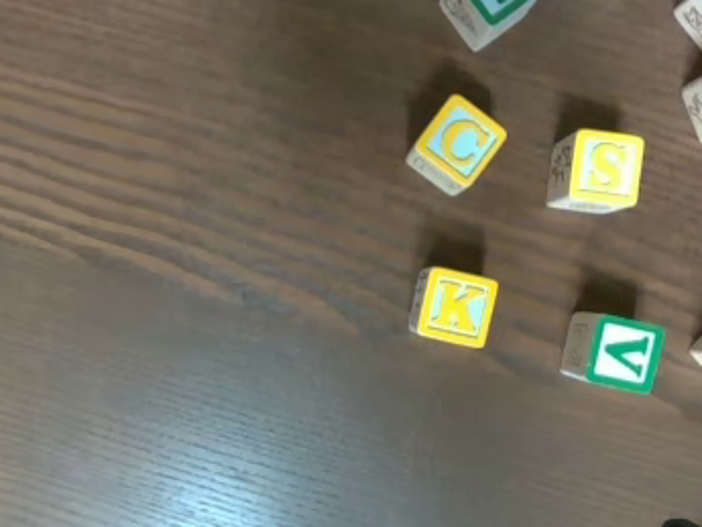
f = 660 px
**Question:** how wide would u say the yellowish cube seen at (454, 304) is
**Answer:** 0.034 m

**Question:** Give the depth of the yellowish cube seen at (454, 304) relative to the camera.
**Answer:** 0.286 m

